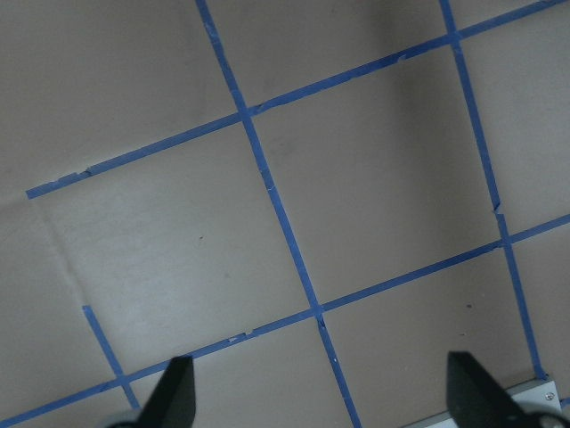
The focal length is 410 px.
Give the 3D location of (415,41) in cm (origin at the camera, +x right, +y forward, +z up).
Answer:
(13.6, 43.8, 18.2)

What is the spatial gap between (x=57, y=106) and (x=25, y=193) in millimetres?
101

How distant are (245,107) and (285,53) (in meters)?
0.069

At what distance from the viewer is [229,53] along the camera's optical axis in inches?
16.88

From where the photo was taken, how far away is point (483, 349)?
1.688ft

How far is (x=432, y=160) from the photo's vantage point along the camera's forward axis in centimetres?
46.4

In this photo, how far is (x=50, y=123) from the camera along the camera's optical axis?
1.415 feet

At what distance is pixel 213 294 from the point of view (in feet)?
1.570

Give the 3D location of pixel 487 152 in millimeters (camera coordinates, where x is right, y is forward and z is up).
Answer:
(226, 466, 70)

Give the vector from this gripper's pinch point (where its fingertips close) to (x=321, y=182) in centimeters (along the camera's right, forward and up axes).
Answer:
(2.7, 30.1, 9.3)

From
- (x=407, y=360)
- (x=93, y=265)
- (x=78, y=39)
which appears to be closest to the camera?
(x=78, y=39)

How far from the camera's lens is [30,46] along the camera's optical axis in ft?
1.364

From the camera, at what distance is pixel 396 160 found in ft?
1.513

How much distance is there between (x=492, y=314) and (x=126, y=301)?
43.7 cm

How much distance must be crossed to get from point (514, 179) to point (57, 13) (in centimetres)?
51.9

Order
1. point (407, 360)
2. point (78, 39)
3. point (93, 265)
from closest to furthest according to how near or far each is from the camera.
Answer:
point (78, 39)
point (93, 265)
point (407, 360)

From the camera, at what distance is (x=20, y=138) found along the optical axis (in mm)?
432

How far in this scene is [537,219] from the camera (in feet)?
1.591

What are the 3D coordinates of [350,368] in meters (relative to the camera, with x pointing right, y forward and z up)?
(0.078, 0.508, -0.189)

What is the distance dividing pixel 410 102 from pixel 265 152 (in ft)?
0.543

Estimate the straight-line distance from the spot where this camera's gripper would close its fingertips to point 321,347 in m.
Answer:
0.356

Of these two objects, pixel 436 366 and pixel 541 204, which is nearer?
pixel 541 204

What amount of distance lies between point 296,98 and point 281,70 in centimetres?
3.2

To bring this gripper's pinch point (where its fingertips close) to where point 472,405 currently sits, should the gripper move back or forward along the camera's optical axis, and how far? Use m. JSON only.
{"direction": "back", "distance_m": 0.036}

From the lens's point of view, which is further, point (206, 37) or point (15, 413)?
point (15, 413)

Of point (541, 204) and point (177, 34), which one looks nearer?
point (177, 34)

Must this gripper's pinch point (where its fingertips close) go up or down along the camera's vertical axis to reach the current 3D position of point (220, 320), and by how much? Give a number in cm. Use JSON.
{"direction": "down", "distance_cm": 6.7}
